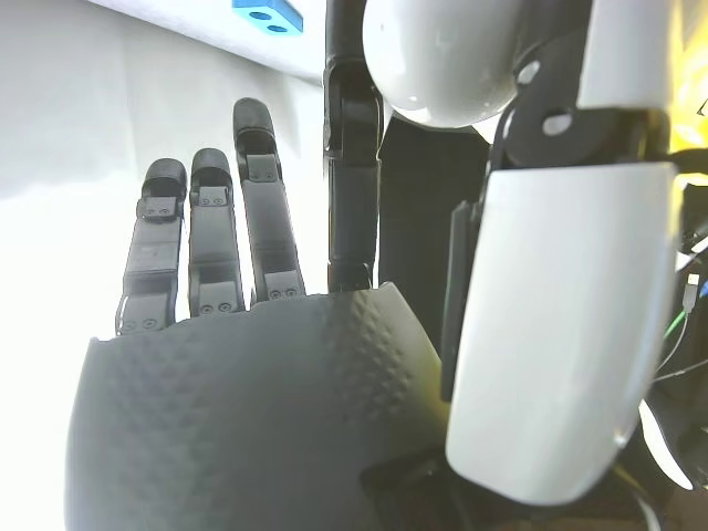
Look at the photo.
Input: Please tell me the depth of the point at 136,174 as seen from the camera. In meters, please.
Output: approx. 0.295 meters
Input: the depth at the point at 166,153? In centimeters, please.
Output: approx. 30.7 centimeters
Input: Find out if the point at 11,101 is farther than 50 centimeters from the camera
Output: no
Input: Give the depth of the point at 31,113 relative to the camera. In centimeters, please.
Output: approx. 23.2 centimeters
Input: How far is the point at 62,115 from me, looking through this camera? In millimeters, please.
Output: approx. 245 millimeters
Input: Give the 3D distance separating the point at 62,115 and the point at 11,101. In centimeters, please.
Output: approx. 3.0 centimeters
